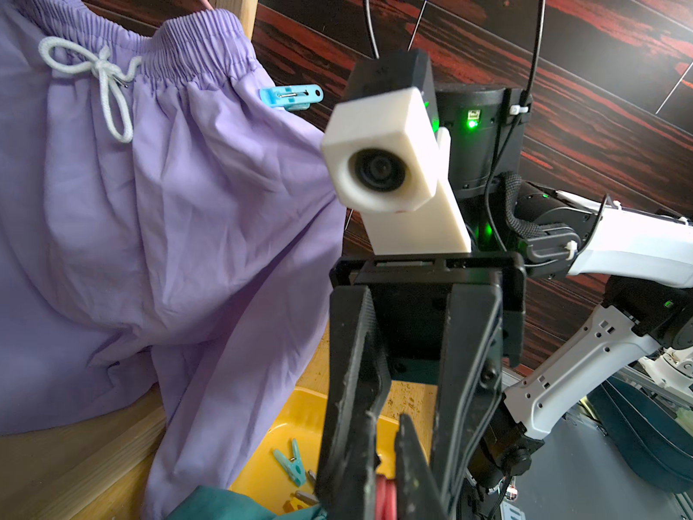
dist point (350,289) to point (647,87)?
(a) 0.10 m
(b) 0.18 m
(c) 0.35 m
(d) 0.67 m
(d)
Report the depth value at point (150,185).
(a) 0.08 m
(b) 0.14 m
(c) 0.04 m
(d) 0.25 m
(d)
Camera distance of point (169,341)?
(a) 0.16 m
(b) 0.33 m
(c) 0.08 m
(d) 0.04 m
(b)
